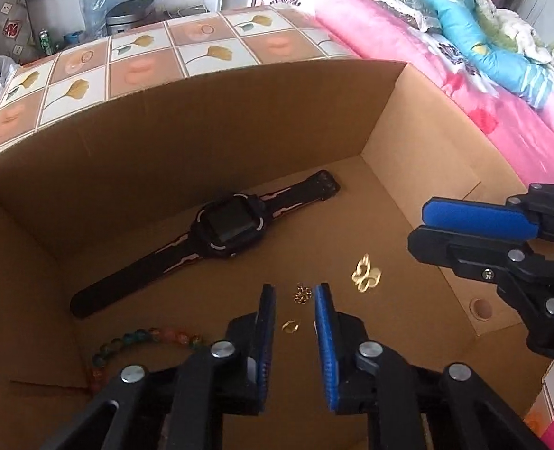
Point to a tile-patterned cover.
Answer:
(196, 43)

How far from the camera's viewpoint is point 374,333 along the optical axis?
19.7cm

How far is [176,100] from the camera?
140 mm

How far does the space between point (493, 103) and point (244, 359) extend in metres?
0.501

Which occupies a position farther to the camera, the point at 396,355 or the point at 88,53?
the point at 88,53

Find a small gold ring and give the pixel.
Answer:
(291, 326)

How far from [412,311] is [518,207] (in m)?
0.131

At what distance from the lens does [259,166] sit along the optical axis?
22.1 cm

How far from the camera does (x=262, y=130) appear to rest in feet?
0.624

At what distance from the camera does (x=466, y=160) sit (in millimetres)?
170

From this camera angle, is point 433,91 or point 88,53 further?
point 88,53

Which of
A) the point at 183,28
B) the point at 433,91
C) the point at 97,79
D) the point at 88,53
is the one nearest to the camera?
the point at 433,91

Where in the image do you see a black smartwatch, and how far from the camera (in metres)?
(225, 228), 0.204 metres

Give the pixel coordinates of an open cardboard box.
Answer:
(196, 133)

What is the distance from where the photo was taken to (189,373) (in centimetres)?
6.9

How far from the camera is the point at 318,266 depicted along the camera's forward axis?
216mm

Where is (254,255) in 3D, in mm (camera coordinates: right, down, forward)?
(-17, 22, 213)

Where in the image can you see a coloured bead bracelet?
[139,337]

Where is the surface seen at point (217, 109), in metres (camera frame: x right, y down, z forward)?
(-0.035, -0.067, 0.159)

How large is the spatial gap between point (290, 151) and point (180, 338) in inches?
6.26

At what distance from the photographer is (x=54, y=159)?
12.2cm

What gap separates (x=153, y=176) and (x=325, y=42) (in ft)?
1.197

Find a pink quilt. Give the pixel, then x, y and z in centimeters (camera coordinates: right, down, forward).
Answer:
[386,24], at (19.0, -35.7, 40.4)
